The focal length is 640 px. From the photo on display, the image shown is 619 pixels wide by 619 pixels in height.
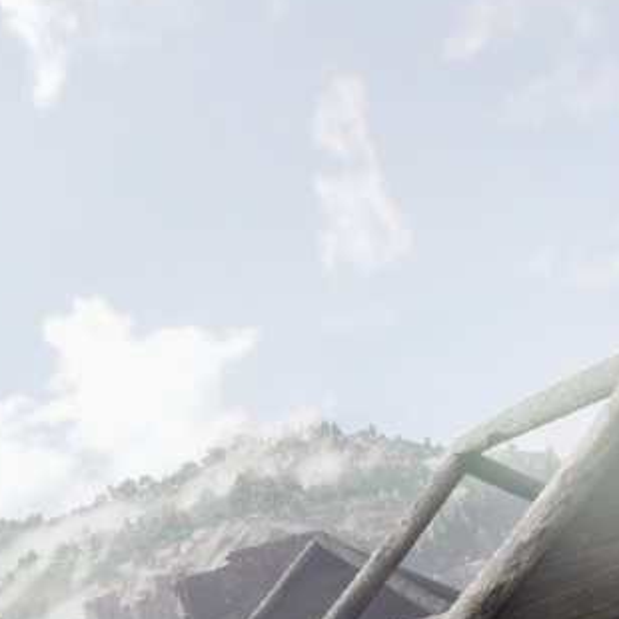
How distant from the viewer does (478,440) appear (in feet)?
34.6

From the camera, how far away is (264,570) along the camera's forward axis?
26785 millimetres

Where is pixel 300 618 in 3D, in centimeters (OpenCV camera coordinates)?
(-25, 924, 1793)

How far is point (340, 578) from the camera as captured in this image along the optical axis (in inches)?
740

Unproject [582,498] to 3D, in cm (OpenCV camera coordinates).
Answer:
(281, 197, 618)

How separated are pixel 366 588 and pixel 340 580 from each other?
990 cm

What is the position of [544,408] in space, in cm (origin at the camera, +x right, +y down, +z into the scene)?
(333, 145, 871)

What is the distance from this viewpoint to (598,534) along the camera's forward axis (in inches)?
245

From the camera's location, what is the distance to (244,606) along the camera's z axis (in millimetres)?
25832

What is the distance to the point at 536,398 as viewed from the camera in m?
8.93

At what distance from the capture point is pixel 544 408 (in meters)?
8.71

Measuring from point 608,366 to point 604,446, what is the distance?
1319 millimetres

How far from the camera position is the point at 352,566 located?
62.7ft

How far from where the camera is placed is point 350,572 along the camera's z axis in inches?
748
